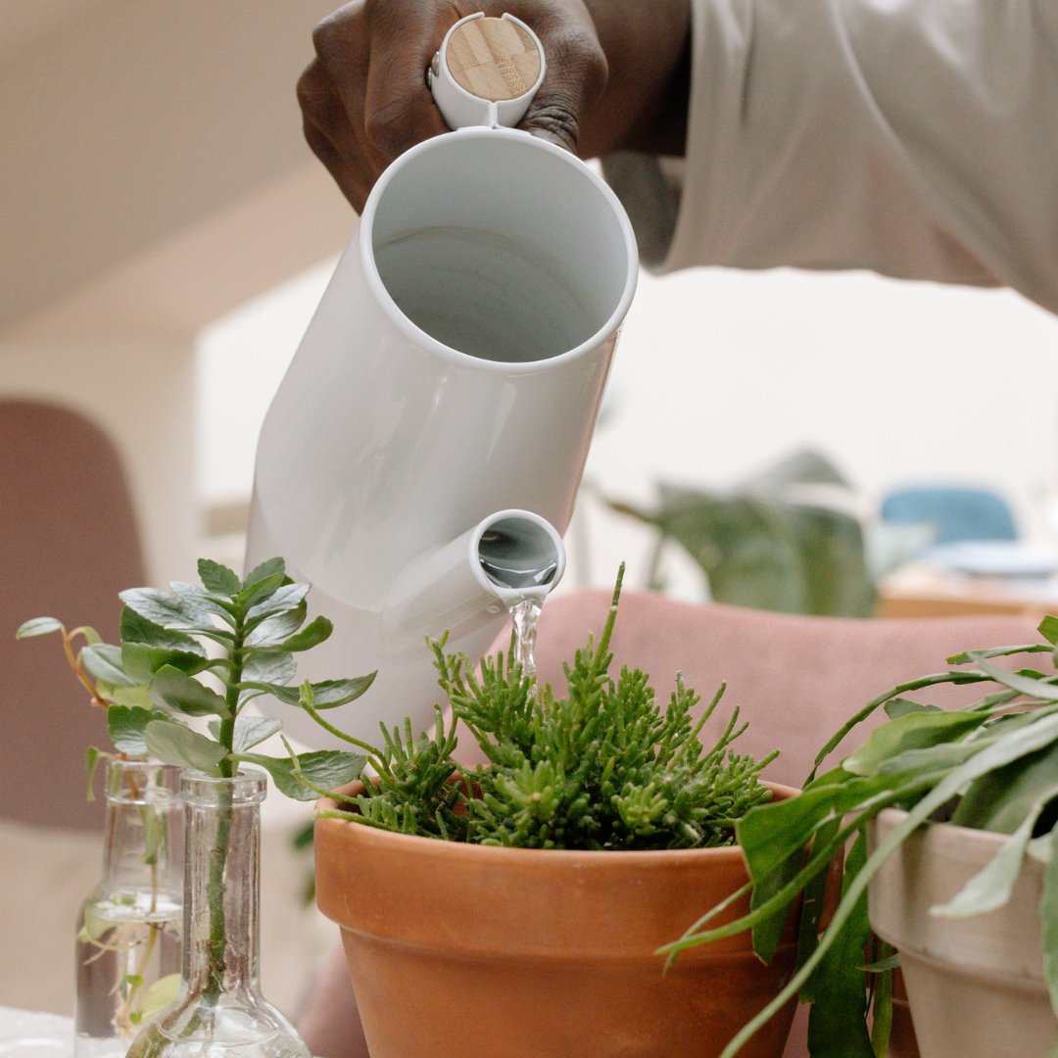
Query: From the camera, how far is the terracotta pot rim at [530, 856]? Round it.
Result: ~22 inches.
Query: When you look at this photo, can you tell me which of the two, the blurred background plant at [769, 540] or the white watering can, is positioned farther away from the camera that took it?
Result: The blurred background plant.
Query: Which one is closer to the lens, the spot at [150, 796] or the spot at [49, 469], in this image?
Result: The spot at [150, 796].
Query: Say how far the blurred background plant at [769, 540] is from the terracotta pot rim at [530, 856]. Round it.
Result: ~58 inches.
Query: distance camera the spot at [432, 287]
Round it.
Result: ~31 inches.
